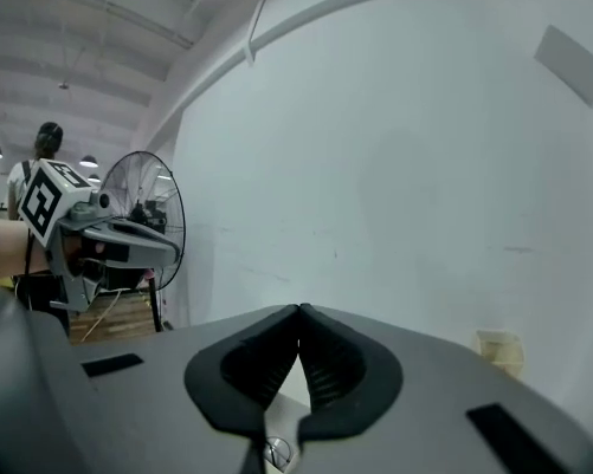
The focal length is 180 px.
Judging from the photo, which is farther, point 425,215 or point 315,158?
point 315,158

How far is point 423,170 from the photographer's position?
0.40 m

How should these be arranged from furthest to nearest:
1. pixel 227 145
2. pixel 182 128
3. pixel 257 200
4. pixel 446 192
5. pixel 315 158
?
pixel 182 128, pixel 227 145, pixel 257 200, pixel 315 158, pixel 446 192

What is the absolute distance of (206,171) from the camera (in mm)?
1010

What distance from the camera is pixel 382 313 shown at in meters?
0.47

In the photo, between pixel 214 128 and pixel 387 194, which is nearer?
pixel 387 194

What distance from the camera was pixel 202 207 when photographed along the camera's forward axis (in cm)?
102.2

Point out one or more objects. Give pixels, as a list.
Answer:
- glasses (278,454)

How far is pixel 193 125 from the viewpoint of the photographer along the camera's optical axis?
3.948ft

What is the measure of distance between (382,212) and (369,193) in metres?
0.07

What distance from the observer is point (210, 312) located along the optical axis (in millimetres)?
988

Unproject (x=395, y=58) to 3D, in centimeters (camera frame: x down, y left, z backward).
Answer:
(-59.5, -34.3, -38.3)

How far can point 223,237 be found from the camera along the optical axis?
886mm

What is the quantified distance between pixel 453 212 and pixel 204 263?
3.826ft

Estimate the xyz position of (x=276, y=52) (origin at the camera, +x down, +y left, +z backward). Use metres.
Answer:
(-1.010, 0.116, -0.685)

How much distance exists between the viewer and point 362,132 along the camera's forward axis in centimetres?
47.9

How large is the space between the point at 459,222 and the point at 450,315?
0.24 m

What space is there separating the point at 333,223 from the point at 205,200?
82.8cm
